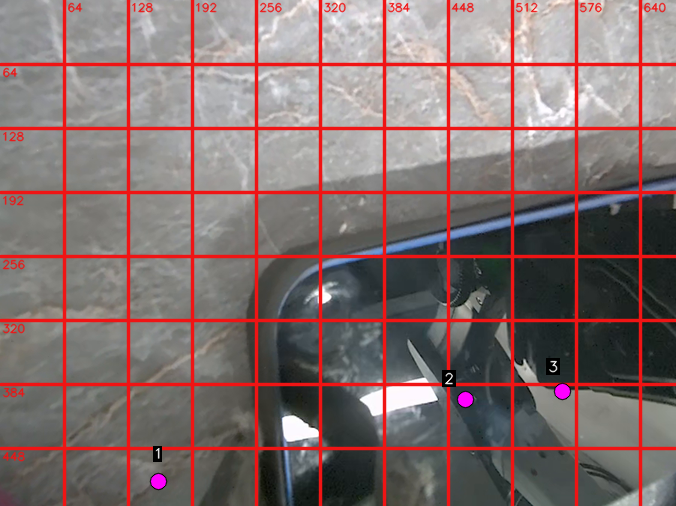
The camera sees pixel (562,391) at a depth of 0.127 m.
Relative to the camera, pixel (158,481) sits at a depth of 0.097 m.
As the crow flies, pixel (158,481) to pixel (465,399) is 0.063 m.
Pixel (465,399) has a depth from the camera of 0.114 m.
